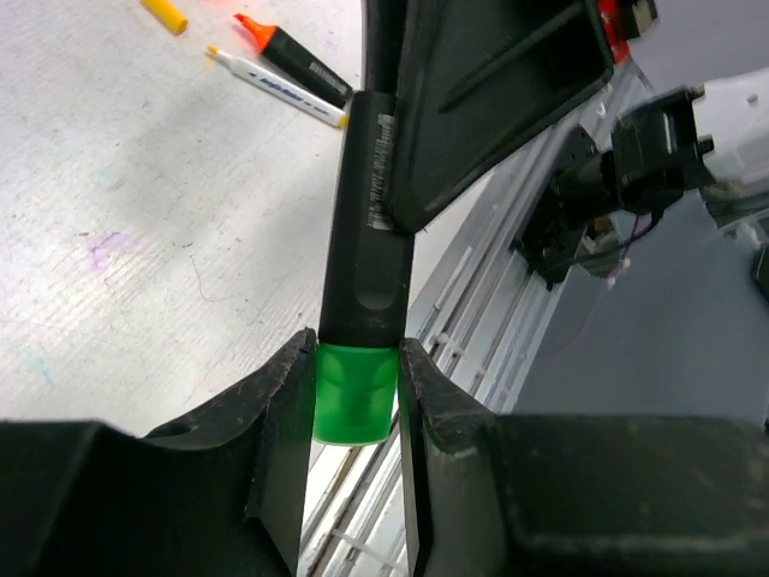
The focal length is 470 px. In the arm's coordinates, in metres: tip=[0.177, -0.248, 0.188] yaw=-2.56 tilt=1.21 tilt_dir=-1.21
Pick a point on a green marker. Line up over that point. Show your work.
Green marker: pixel (364, 309)
Where the gripper would land: (358, 346)
Offset right in the picture ≈ -0.007 m
Offset up in the picture ≈ 0.008 m
Picture right, in the arm's axes = (cos(yaw), sin(yaw)) = (cos(-2.56), sin(-2.56)) = (-0.836, -0.549)
Picture up, in the arm's axes = (-sin(yaw), cos(yaw)) = (0.549, -0.836)
Move = offset right × picture right + offset up × picture up = -0.007 × (-0.836, -0.549) + 0.008 × (0.549, -0.836) = (0.010, -0.003) m
Target = tip + move = (0.177, -0.248) + (0.010, -0.003) = (0.187, -0.251) m
Distance to move = √(0.010² + (-0.003)²) = 0.010 m
Lined up already (within 0.02 m)? 0.010 < 0.02, so yes
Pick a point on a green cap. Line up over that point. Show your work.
Green cap: pixel (356, 378)
Where the gripper would land: (358, 346)
Offset right in the picture ≈ -0.004 m
Offset up in the picture ≈ -0.010 m
Picture right, in the arm's axes = (cos(yaw), sin(yaw)) = (cos(-2.56), sin(-2.56)) = (-0.836, -0.549)
Picture up, in the arm's axes = (-sin(yaw), cos(yaw)) = (0.549, -0.836)
Move = offset right × picture right + offset up × picture up = -0.004 × (-0.836, -0.549) + (-0.010) × (0.549, -0.836) = (-0.002, 0.011) m
Target = tip + move = (0.177, -0.248) + (-0.002, 0.011) = (0.175, -0.237) m
Distance to move = √((-0.002)² + 0.011²) = 0.011 m
Lined up already (within 0.02 m)? 0.011 < 0.02, so yes
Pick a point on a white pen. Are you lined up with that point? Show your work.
White pen: pixel (252, 72)
Where the gripper would land: (358, 346)
Offset right in the picture ≈ -0.004 m
Offset up in the picture ≈ 0.220 m
Picture right, in the arm's axes = (cos(yaw), sin(yaw)) = (cos(-2.56), sin(-2.56)) = (-0.836, -0.549)
Picture up, in the arm's axes = (-sin(yaw), cos(yaw)) = (0.549, -0.836)
Move = offset right × picture right + offset up × picture up = -0.004 × (-0.836, -0.549) + 0.220 × (0.549, -0.836) = (0.124, -0.182) m
Target = tip + move = (0.177, -0.248) + (0.124, -0.182) = (0.301, -0.430) m
Distance to move = √(0.124² + (-0.182)²) = 0.220 m
Lined up (within 0.02 m)? 0.220 ≥ 0.02, so no
